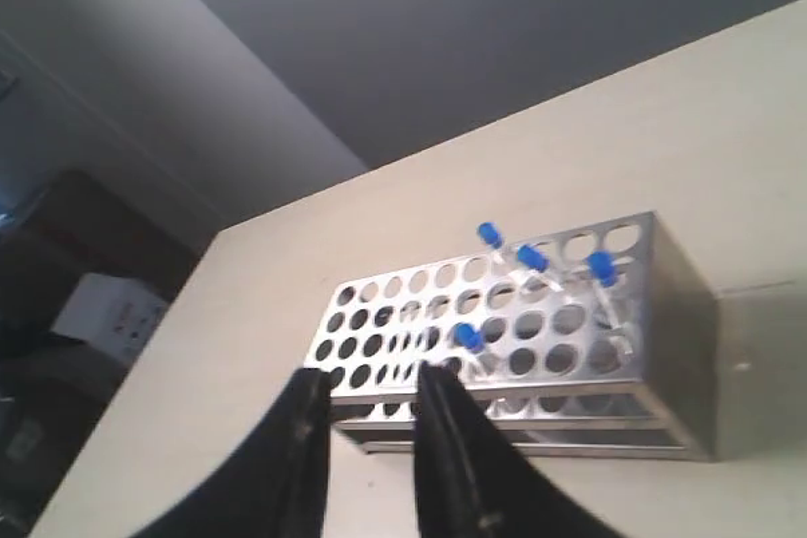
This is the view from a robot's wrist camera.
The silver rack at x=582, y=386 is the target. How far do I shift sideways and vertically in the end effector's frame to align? 0.11 metres right, then 0.12 metres down.
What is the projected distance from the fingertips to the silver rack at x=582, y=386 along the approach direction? ~0.18 metres.
